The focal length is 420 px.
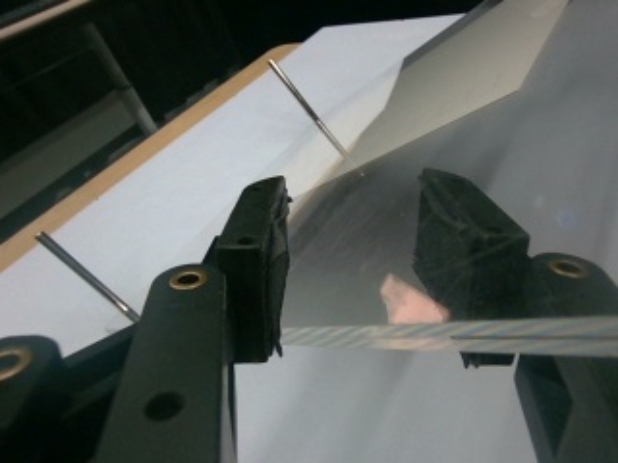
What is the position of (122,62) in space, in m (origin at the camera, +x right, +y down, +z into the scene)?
(-0.829, -0.754, 1.905)

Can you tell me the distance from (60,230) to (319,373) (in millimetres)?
296

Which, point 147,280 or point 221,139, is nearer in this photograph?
point 147,280

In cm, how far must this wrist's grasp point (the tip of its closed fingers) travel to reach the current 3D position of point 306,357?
11.9

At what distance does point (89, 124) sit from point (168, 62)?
30.68 inches

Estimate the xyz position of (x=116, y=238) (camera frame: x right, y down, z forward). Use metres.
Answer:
(-0.153, 0.005, 0.341)

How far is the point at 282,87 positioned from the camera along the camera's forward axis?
0.483 m

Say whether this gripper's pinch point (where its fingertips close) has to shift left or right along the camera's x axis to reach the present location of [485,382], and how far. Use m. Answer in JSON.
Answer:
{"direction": "right", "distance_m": 0.062}

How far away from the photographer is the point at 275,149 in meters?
0.377

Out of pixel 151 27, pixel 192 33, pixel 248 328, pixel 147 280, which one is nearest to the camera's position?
pixel 248 328

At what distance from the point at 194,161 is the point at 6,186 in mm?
1453

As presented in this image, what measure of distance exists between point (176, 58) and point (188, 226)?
7.540 ft

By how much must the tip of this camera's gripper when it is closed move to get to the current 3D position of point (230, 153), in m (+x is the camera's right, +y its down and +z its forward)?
(-0.083, -0.068, 0.288)

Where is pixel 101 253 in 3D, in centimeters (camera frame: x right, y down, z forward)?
(-16.0, 1.7, 33.2)

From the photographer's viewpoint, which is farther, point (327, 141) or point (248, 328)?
point (327, 141)

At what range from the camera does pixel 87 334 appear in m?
0.266

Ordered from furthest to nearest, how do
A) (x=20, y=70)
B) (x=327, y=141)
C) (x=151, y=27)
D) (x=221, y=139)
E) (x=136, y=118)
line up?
(x=151, y=27) → (x=136, y=118) → (x=20, y=70) → (x=221, y=139) → (x=327, y=141)

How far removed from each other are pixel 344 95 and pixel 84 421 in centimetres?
39.6

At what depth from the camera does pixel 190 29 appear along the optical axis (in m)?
2.329

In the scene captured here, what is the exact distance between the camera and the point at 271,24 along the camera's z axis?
1.265 meters

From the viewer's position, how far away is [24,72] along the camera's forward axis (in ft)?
4.955

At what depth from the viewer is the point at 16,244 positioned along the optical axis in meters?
0.430

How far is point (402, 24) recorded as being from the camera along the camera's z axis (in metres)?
0.534

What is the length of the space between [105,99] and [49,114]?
0.216m

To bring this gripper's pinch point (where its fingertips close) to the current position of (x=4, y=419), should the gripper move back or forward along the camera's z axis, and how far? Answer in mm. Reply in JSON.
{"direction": "back", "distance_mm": 55}

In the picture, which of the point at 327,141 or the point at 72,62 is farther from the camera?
the point at 72,62

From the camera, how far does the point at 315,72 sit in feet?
1.607
